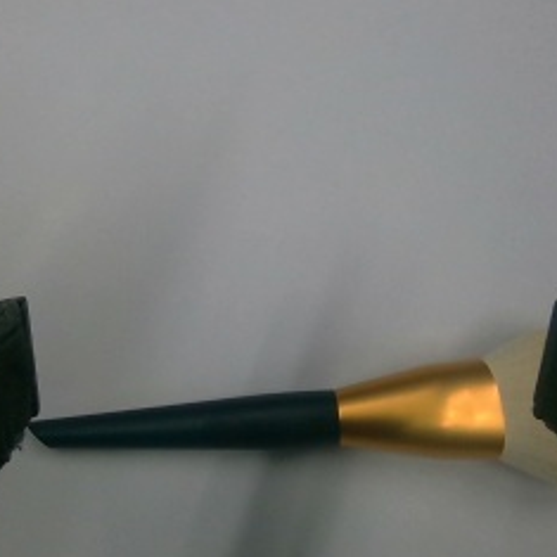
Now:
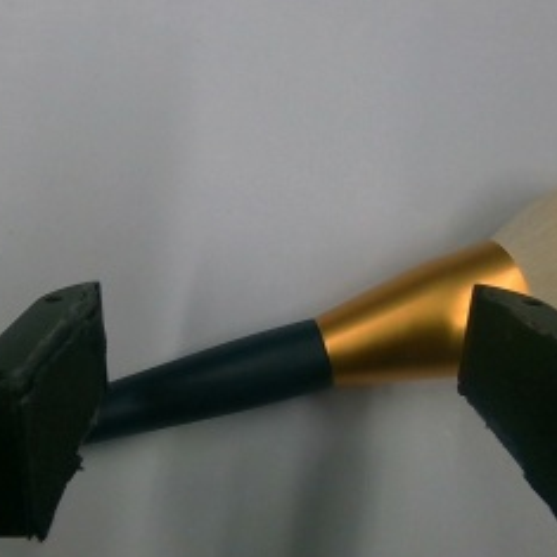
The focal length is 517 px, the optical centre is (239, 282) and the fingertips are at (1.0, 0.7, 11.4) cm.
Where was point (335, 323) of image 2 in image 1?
[350, 396]
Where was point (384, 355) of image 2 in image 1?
[384, 429]
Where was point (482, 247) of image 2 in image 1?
[472, 363]
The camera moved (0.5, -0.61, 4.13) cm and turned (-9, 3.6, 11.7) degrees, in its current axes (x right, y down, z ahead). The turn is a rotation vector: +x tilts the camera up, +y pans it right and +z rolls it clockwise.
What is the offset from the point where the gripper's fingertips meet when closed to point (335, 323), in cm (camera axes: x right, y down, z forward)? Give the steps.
Same point in image 1: (350, 396)
Lens distortion: small
Corrected for the turn = (350, 396) rotated by (9, -3.6, -11.7) degrees = (327, 292)
Parallax in y = 292 - 323 = -31 px
Pixels from centre = 292 - 282 = 10 px
Depth = (focal length · move down - pixels from centre · move ahead) / parallax = (517 · (-0.61) - 10 · 4.13) / (-31) = (-315.37 - 41.3) / (-31) = -356.67 / (-31) = 11.5 cm
Right of the camera = (x - centre x) · depth / focal length = (335 - 239) · 11.5 / 517 = 2.1 cm
Down from the camera = (y - centre y) · depth / focal length = (323 - 282) · 11.5 / 517 = 0.9 cm
From the fingertips = (right, down, depth) - fingertips = (2.1, 0.9, 11.5) - (1.0, 0.7, 11.4) = (1.1, 0.2, 0.1) cm
Would the fingertips close on that exact spot? yes
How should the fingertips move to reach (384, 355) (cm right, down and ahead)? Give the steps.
Same point in image 1: (384, 429)
Lens distortion: small
Corrected for the turn = (384, 429) rotated by (9, -3.6, -11.7) degrees = (364, 316)
Parallax in y = 316 - 355 = -39 px
Pixels from centre = 316 - 282 = 34 px
Depth = (focal length · move down - pixels from centre · move ahead) / parallax = (517 · (-0.61) - 34 · 4.13) / (-39) = (-315.37 - 140.42) / (-39) = -455.79 / (-39) = 11.7 cm
Right of the camera = (x - centre x) · depth / focal length = (384 - 239) · 11.7 / 517 = 3.3 cm
Down from the camera = (y - centre y) · depth / focal length = (355 - 282) · 11.7 / 517 = 1.7 cm
From the fingertips = (right, down, depth) - fingertips = (3.3, 1.7, 11.7) - (1.0, 0.7, 11.4) = (2.3, 1.0, 0.3) cm
Would the fingertips close on that exact spot? maybe
